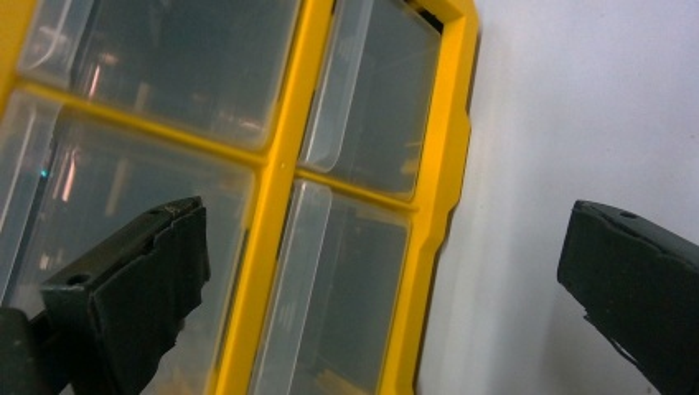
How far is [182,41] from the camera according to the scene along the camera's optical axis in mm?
134

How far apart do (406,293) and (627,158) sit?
0.123 metres

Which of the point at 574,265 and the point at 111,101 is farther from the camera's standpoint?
the point at 111,101

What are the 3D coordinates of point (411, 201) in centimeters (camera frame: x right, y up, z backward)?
(3.6, -0.2, -20.8)

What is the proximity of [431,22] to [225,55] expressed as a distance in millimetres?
134

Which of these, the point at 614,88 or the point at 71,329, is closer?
the point at 71,329

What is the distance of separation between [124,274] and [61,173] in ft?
0.247

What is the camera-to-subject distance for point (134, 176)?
0.420 feet

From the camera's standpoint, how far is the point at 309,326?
0.168m

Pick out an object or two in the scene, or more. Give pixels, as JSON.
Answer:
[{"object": "clear drawers", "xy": [347, 278]}]

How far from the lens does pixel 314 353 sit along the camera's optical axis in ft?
0.560

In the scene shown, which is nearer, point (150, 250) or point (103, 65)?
point (150, 250)

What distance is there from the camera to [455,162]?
0.211m

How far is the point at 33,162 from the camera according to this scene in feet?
0.344

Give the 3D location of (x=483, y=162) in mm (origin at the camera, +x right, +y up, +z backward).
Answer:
(78, 21, -208)

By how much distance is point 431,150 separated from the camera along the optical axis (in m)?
0.210

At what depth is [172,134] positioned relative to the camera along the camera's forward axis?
0.133m

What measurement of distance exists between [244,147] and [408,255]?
0.110m
